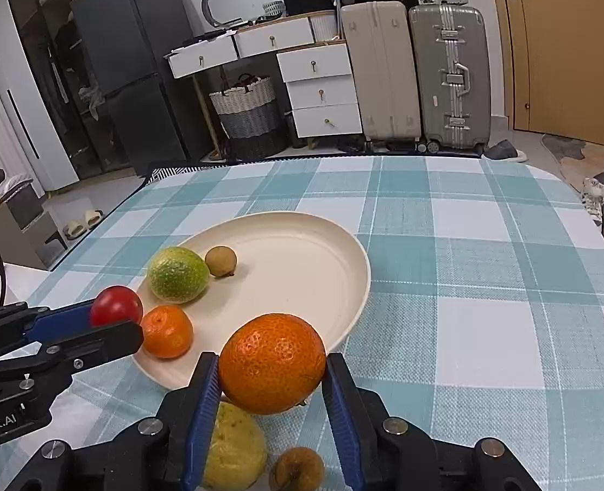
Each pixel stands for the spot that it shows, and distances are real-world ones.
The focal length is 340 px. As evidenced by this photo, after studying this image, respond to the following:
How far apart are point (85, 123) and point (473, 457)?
314.3 cm

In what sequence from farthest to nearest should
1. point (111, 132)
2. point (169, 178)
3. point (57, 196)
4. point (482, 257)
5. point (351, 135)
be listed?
point (57, 196), point (111, 132), point (351, 135), point (169, 178), point (482, 257)

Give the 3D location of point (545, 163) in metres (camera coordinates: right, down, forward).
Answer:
(1.319, -0.479, 1.415)

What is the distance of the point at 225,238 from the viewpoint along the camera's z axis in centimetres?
33.7

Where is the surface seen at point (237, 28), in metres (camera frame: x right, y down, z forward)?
(-0.336, -1.267, 1.605)

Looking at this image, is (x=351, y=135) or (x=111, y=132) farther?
(x=111, y=132)

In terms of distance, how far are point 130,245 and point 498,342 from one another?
429 millimetres

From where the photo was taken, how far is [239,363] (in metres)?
0.106

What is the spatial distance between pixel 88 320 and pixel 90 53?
2.449 m

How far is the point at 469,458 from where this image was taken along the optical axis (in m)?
0.067

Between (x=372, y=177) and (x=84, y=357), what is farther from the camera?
(x=372, y=177)

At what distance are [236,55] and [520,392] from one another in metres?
1.912

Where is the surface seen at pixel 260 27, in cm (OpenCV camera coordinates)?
(-18.6, -117.4, 149.6)

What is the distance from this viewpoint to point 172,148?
205.2 centimetres

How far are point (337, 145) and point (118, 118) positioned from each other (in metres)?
1.544

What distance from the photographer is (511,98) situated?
5.580 feet

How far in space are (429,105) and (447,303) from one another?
66.12 inches

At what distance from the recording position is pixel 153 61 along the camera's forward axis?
1680 millimetres

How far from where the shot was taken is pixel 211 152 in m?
2.182

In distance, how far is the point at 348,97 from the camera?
66.55 inches

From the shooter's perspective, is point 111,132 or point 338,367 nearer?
point 338,367

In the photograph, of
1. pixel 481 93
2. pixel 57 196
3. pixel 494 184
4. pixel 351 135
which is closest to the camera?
pixel 494 184

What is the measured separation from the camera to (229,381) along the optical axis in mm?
106
